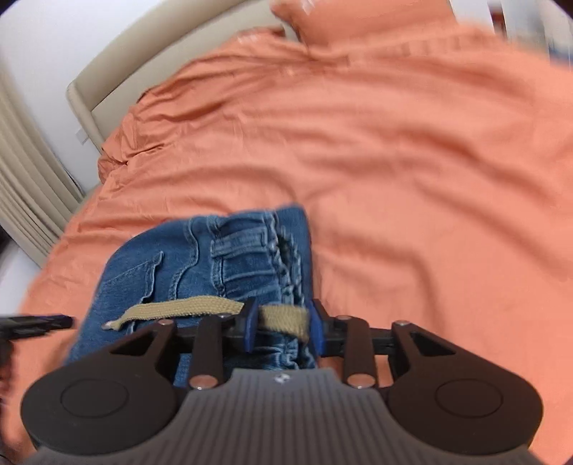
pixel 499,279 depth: 5.3 in.
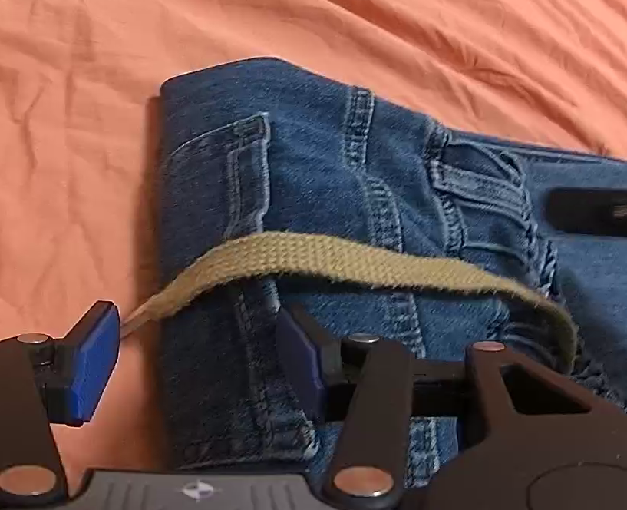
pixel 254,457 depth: 5.9 in.
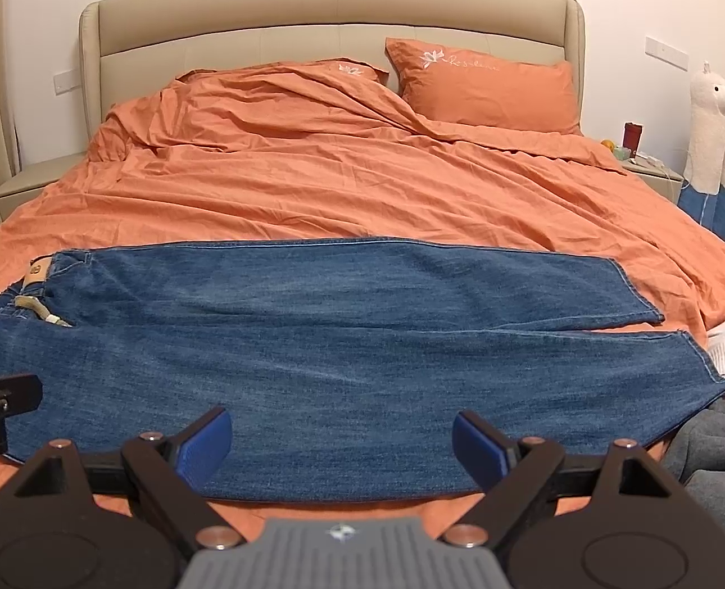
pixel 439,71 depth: 46.9 in.
